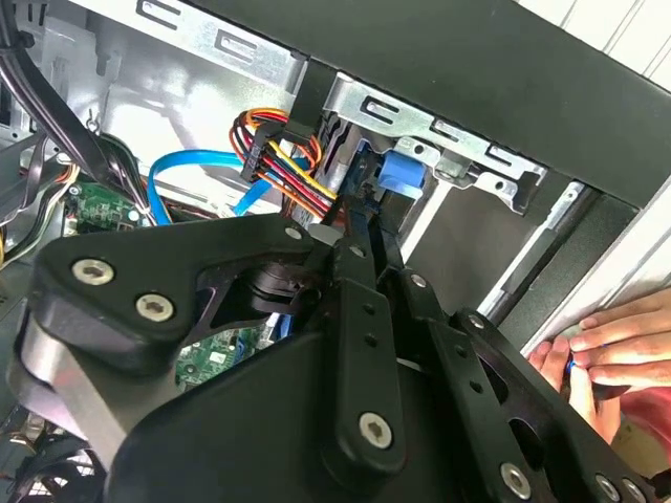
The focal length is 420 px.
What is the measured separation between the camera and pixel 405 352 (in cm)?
10.6

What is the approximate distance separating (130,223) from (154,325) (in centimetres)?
27.3

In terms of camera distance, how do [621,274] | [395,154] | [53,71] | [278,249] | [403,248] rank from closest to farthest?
1. [278,249]
2. [395,154]
3. [403,248]
4. [53,71]
5. [621,274]

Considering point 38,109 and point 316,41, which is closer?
point 316,41

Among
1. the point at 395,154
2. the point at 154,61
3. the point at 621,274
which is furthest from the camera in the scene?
the point at 621,274

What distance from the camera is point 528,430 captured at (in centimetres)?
9.6

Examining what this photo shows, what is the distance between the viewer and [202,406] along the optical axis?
6.2 centimetres

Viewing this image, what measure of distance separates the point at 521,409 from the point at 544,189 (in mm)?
85

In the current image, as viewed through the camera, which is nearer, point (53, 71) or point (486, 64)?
point (486, 64)

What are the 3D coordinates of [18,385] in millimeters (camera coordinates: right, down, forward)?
(-57, 25, 74)

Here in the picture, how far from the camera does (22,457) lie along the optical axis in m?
0.338

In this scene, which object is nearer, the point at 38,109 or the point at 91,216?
the point at 38,109

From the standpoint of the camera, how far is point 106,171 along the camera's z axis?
0.706 ft

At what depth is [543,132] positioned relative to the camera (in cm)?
13.5

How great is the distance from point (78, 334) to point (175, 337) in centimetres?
1.5

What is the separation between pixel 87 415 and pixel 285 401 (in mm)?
31

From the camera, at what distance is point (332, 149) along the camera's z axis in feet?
0.651

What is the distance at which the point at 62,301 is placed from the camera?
6.3 cm

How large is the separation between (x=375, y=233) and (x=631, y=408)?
68.4 centimetres

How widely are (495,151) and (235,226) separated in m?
0.093

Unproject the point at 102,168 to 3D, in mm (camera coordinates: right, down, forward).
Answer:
(-111, -39, 198)

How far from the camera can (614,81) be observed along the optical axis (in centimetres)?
12.8

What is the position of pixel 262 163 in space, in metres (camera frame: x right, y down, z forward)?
(-0.027, -0.033, 0.158)
